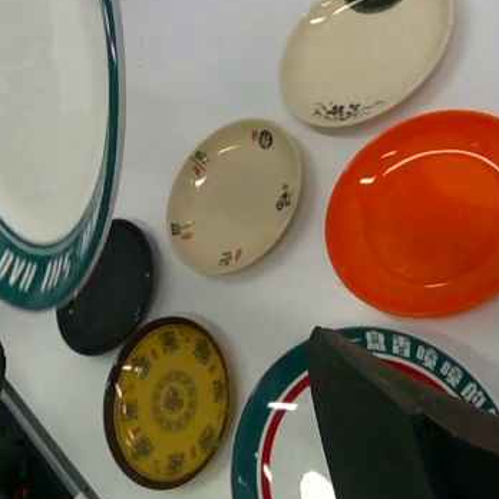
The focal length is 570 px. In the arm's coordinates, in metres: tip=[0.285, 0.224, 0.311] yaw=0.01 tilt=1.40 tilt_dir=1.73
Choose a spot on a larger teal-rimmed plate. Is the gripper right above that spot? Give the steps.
Larger teal-rimmed plate: at (7, 3)
Where the gripper would land: (477, 459)
Offset right in the image: about -0.061 m
Offset up in the image: about 0.158 m
Image right, in the arm's axes = (cos(yaw), sin(yaw)) = (cos(0.01), sin(0.01)) = (1.000, 0.010)
Image up, in the arm's axes = (-sin(yaw), cos(yaw)) = (-0.010, 1.000)
Move = offset right * image right + offset up * image up = -0.061 * (1.000, 0.010) + 0.158 * (-0.010, 1.000) = (-0.063, 0.157) m
New position = tip + move = (0.285, 0.224) + (-0.063, 0.157) = (0.222, 0.381) m
Distance to move = sqrt((-0.063)^2 + 0.157^2) = 0.169 m
Lined up (within 0.02 m)? 0.169 >= 0.02, so no
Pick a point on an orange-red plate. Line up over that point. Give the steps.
Orange-red plate: at (440, 208)
Where the gripper would land: (477, 459)
Offset right in the image: about 0.018 m (as if seen from straight overhead; perspective puts the point's pixel left of the landing spot)
Offset up in the image: about 0.165 m
Image right, in the arm's axes = (cos(yaw), sin(yaw)) = (cos(0.01), sin(0.01)) = (1.000, 0.010)
Image up, in the arm's axes = (-sin(yaw), cos(yaw)) = (-0.010, 1.000)
Move = offset right * image right + offset up * image up = 0.018 * (1.000, 0.010) + 0.165 * (-0.010, 1.000) = (0.016, 0.165) m
New position = tip + move = (0.285, 0.224) + (0.016, 0.165) = (0.301, 0.389) m
Distance to move = sqrt(0.016^2 + 0.165^2) = 0.166 m
Lined up already (within 0.02 m)? 0.166 >= 0.02, so no
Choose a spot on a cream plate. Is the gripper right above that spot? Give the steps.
Cream plate: at (370, 39)
Where the gripper would land: (477, 459)
Offset right in the image: about 0.001 m
Offset up in the image: about 0.336 m
Image right, in the arm's axes = (cos(yaw), sin(yaw)) = (cos(0.01), sin(0.01)) = (1.000, 0.010)
Image up, in the arm's axes = (-sin(yaw), cos(yaw)) = (-0.010, 1.000)
Move = offset right * image right + offset up * image up = 0.001 * (1.000, 0.010) + 0.336 * (-0.010, 1.000) = (-0.002, 0.336) m
New position = tip + move = (0.285, 0.224) + (-0.002, 0.336) = (0.283, 0.560) m
Distance to move = sqrt((-0.002)^2 + 0.336^2) = 0.336 m
Lined up (within 0.02 m)? 0.336 >= 0.02, so no
